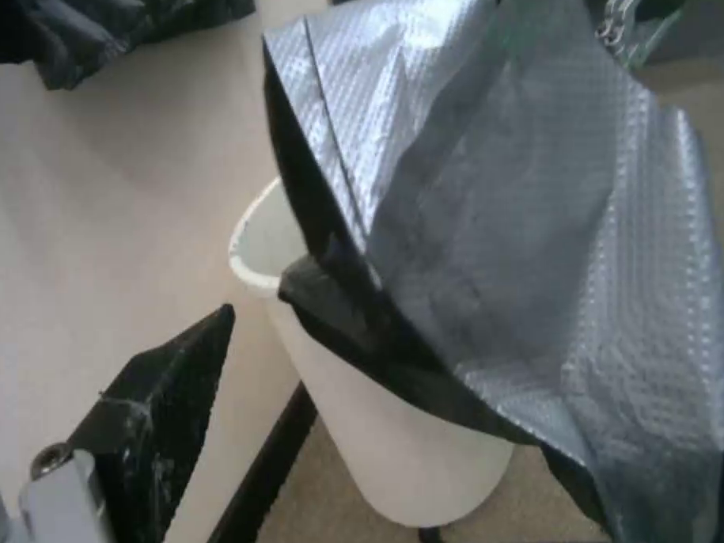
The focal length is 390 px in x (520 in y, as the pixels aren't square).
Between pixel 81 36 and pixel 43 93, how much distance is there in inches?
3.11

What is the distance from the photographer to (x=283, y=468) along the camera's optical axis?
477 mm

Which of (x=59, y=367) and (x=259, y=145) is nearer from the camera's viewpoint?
(x=59, y=367)

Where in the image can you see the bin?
(392, 456)

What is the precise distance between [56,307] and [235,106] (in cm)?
24.0

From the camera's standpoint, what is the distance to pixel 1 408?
0.286 m

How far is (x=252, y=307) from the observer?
46.3 cm

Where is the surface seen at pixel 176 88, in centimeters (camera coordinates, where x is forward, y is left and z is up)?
(39.7, 19.2, 14.2)

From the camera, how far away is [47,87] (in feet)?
0.951

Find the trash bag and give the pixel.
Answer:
(525,251)

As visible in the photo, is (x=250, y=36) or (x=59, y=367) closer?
(x=59, y=367)

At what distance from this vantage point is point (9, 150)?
0.292 metres

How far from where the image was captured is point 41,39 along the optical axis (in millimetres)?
263

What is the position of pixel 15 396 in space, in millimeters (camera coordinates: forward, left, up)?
(294, 270, -73)

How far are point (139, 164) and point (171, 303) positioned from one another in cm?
10.7

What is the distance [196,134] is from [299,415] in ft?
0.918

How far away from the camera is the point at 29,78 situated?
0.301 m

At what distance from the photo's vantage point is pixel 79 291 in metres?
0.328
